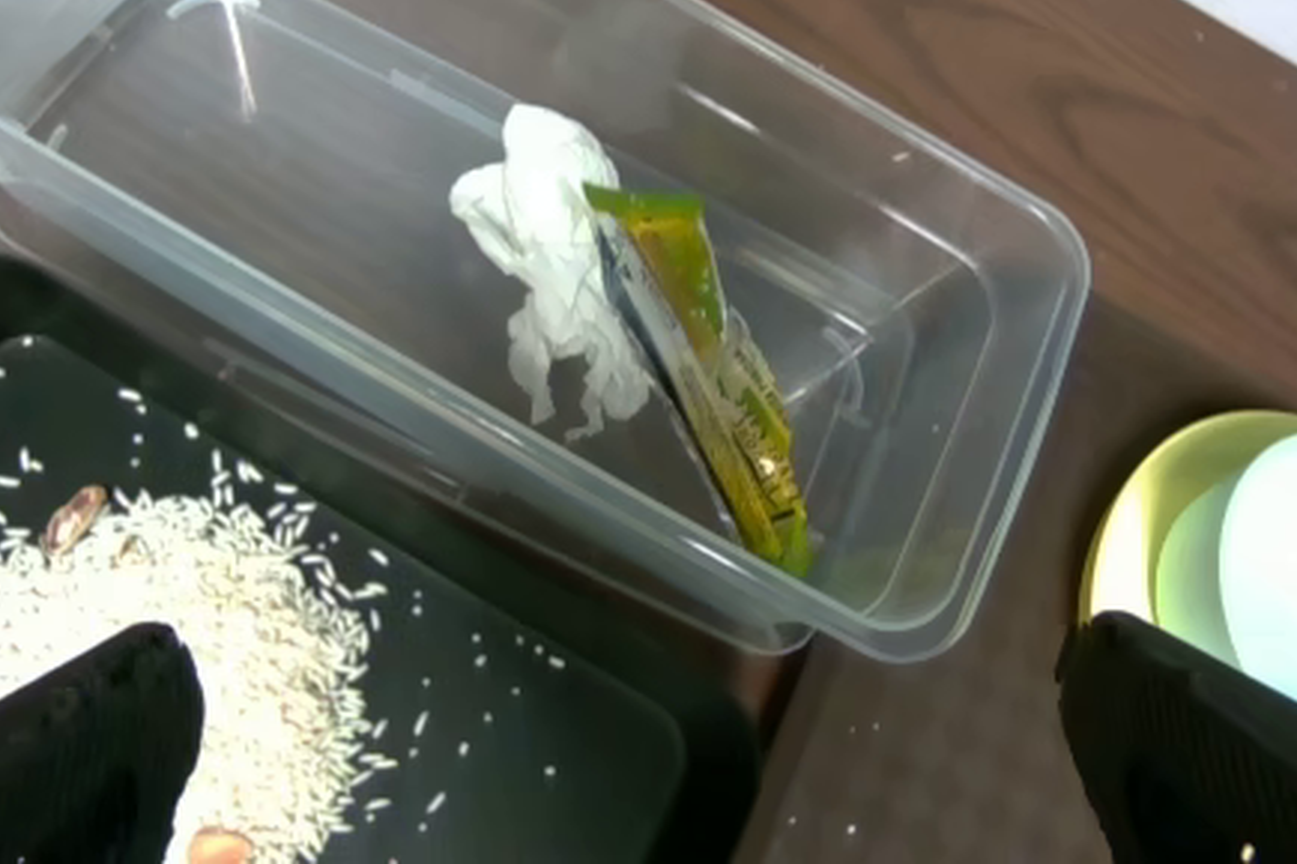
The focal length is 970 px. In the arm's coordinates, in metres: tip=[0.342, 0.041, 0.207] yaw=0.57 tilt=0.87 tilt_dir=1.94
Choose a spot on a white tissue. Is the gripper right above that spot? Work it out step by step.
White tissue: pixel (551, 270)
Spot straight below the gripper: (450, 706)
Error right in the image: about 0.019 m
Error up in the image: about 0.128 m
Image right, in the arm's axes = (cos(yaw), sin(yaw)) = (cos(0.57), sin(0.57)) = (0.842, 0.540)
Image up, in the arm's axes = (-sin(yaw), cos(yaw)) = (-0.540, 0.842)
Move = error right * image right + error up * image up = 0.019 * (0.842, 0.540) + 0.128 * (-0.540, 0.842) = (-0.053, 0.118) m
Target = tip + move = (0.342, 0.041) + (-0.053, 0.118) = (0.289, 0.159) m
Distance to move = sqrt((-0.053)^2 + 0.118^2) = 0.129 m
Lined up (within 0.02 m)? 0.129 >= 0.02, so no
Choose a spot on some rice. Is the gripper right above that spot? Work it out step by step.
Rice: pixel (234, 602)
Spot straight below the gripper: (450, 706)
Error right in the image: about -0.065 m
Error up in the image: about 0.029 m
Image right, in the arm's axes = (cos(yaw), sin(yaw)) = (cos(0.57), sin(0.57)) = (0.842, 0.540)
Image up, in the arm's axes = (-sin(yaw), cos(yaw)) = (-0.540, 0.842)
Move = error right * image right + error up * image up = -0.065 * (0.842, 0.540) + 0.029 * (-0.540, 0.842) = (-0.070, -0.011) m
Target = tip + move = (0.342, 0.041) + (-0.070, -0.011) = (0.272, 0.030) m
Distance to move = sqrt((-0.070)^2 + (-0.011)^2) = 0.071 m
Lined up (within 0.02 m)? 0.071 >= 0.02, so no
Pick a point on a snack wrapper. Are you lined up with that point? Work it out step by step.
Snack wrapper: pixel (706, 372)
Spot straight below the gripper: (450, 706)
Error right in the image: about 0.068 m
Error up in the image: about 0.097 m
Image right, in the arm's axes = (cos(yaw), sin(yaw)) = (cos(0.57), sin(0.57)) = (0.842, 0.540)
Image up, in the arm's axes = (-sin(yaw), cos(yaw)) = (-0.540, 0.842)
Move = error right * image right + error up * image up = 0.068 * (0.842, 0.540) + 0.097 * (-0.540, 0.842) = (0.005, 0.118) m
Target = tip + move = (0.342, 0.041) + (0.005, 0.118) = (0.347, 0.159) m
Distance to move = sqrt(0.005^2 + 0.118^2) = 0.118 m
Lined up (within 0.02 m)? 0.118 >= 0.02, so no
